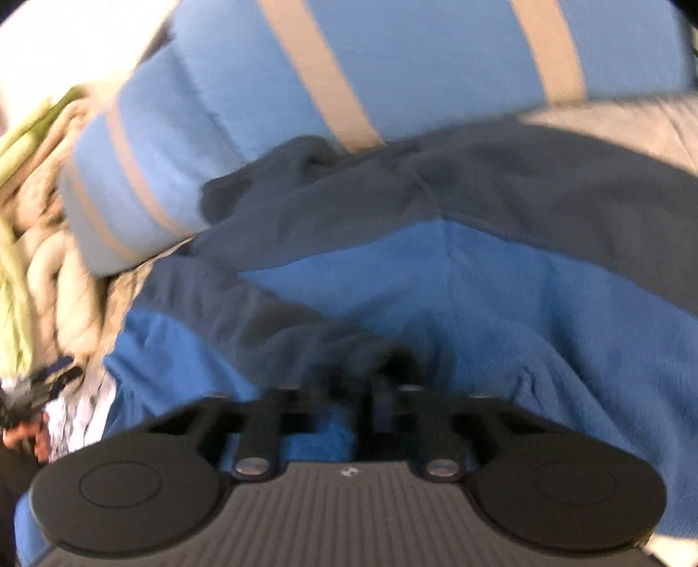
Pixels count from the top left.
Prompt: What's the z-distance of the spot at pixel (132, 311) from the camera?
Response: It's roughly 0.402 metres from the lens.

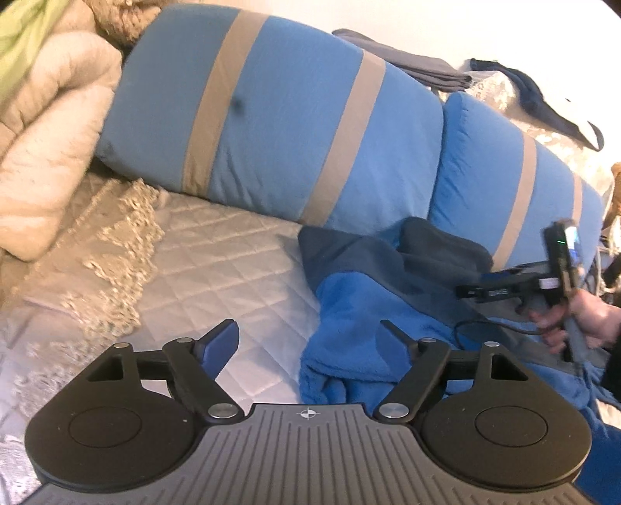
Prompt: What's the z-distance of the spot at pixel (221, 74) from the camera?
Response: It's roughly 0.333 metres from the lens.

